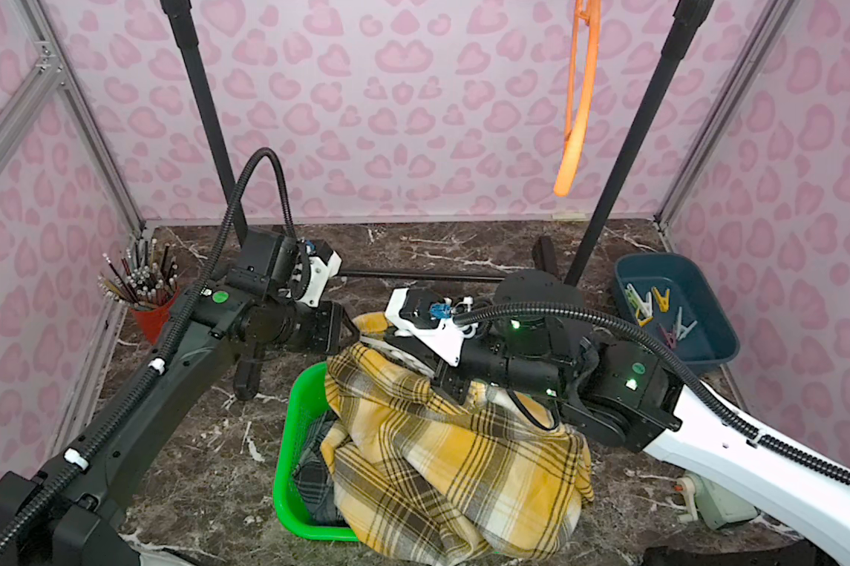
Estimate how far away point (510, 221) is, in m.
1.253
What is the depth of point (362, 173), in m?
1.183
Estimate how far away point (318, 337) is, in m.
0.687
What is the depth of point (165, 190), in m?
1.215
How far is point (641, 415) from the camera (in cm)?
44.6
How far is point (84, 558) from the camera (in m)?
0.392
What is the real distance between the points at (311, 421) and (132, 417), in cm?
43.0
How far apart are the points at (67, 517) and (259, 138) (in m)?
0.833
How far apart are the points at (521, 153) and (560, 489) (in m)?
0.722
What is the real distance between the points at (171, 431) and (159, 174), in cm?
82.4
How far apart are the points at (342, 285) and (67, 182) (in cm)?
55.2
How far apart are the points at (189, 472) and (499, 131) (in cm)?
83.6
